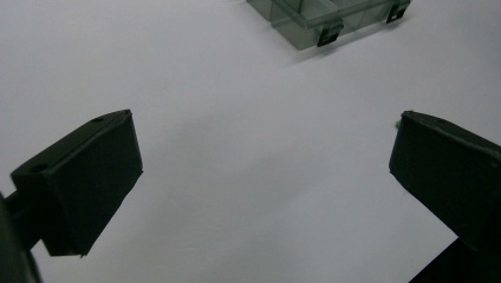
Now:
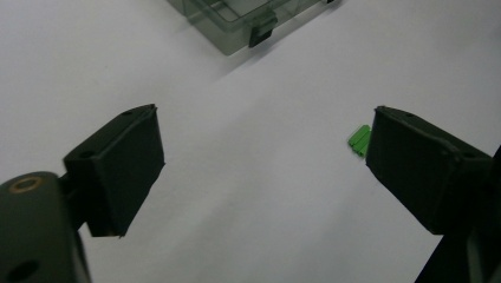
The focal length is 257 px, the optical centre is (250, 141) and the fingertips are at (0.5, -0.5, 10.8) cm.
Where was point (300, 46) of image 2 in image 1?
[359, 52]
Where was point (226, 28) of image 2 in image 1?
[304, 25]
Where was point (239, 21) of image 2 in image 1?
[314, 21]
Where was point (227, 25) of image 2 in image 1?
[305, 22]
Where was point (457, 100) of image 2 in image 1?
out of view
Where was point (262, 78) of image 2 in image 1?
[325, 70]
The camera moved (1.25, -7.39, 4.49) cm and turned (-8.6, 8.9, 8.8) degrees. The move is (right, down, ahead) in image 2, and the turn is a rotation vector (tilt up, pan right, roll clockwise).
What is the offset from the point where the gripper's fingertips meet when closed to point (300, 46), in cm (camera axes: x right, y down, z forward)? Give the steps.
In image 1: (359, 52)
Lens distortion: small
Without the rotation = (359, 52) rotated by (8.6, -8.9, -8.8) degrees = (303, -1)
Disparity in y = -1 - 46 = -47 px
Pixels from centre = -1 - 141 = -142 px
Depth = (focal length · move down - pixels from centre · move ahead) / disparity = (257 · (-7.39) - (-142) · 4.49) / (-47) = (-1899.23 - (-637.58)) / (-47) = -1261.65 / (-47) = 26.8 cm
Right of the camera = (x - centre x) · depth / focal length = (300 - 250) · 26.8 / 257 = 5.2 cm
Down from the camera = (y - centre y) · depth / focal length = (46 - 141) · 26.8 / 257 = -9.9 cm
Offset = (right, down, depth) - fingertips = (5.2, -9.9, 26.8) - (0.5, -0.5, 10.8) = (4.7, -9.4, 16.0) cm
Between the fingers? no
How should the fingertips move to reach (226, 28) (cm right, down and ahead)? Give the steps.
In image 1: (304, 25)
Lens distortion: small
Without the rotation = (304, 25) rotated by (8.6, -8.9, -8.8) degrees = (244, -27)
Disparity in y = -27 - 28 = -55 px
Pixels from centre = -27 - 141 = -168 px
Depth = (focal length · move down - pixels from centre · move ahead) / disparity = (257 · (-7.39) - (-168) · 4.49) / (-55) = (-1899.23 - (-754.32)) / (-55) = -1144.91 / (-55) = 20.8 cm
Right of the camera = (x - centre x) · depth / focal length = (226 - 250) · 20.8 / 257 = -1.9 cm
Down from the camera = (y - centre y) · depth / focal length = (28 - 141) · 20.8 / 257 = -9.1 cm
Offset = (right, down, depth) - fingertips = (-1.9, -9.1, 20.8) - (0.5, -0.5, 10.8) = (-2.4, -8.6, 10.0) cm
Between the fingers? no
